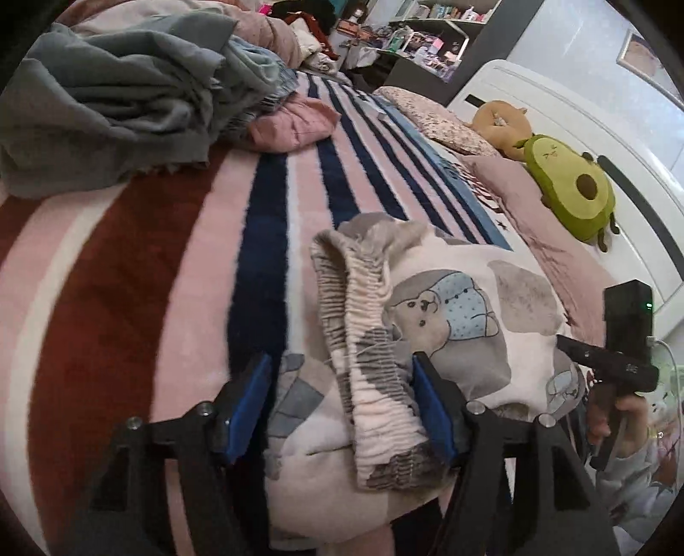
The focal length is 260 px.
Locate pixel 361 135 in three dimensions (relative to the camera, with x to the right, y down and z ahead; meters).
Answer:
(0.042, -0.294, 0.445)

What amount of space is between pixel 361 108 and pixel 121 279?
791 mm

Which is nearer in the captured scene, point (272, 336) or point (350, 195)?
point (272, 336)

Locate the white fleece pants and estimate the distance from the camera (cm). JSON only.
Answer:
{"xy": [471, 300], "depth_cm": 12.9}

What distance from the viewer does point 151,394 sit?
0.277 ft

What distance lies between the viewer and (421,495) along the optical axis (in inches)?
3.24

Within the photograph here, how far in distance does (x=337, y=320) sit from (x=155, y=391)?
0.089 metres

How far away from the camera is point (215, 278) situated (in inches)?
5.30

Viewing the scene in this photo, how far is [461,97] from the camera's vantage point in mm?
1058

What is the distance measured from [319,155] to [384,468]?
12.86 inches

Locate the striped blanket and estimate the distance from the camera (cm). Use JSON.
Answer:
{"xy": [129, 300], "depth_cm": 10.3}

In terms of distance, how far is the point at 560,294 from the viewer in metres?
0.378

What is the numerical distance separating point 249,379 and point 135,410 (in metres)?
0.057

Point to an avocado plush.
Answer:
(573,189)

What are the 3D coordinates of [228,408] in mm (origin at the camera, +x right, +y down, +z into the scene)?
(-36, 39, 73)

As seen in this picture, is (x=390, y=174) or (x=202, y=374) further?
(x=390, y=174)

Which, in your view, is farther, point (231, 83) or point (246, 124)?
point (246, 124)

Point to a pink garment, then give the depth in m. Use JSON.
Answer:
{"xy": [296, 125], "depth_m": 0.264}

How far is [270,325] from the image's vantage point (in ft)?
0.435

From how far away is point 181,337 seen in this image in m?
0.107

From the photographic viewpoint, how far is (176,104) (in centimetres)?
12.0

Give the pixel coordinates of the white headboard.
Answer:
(556, 112)
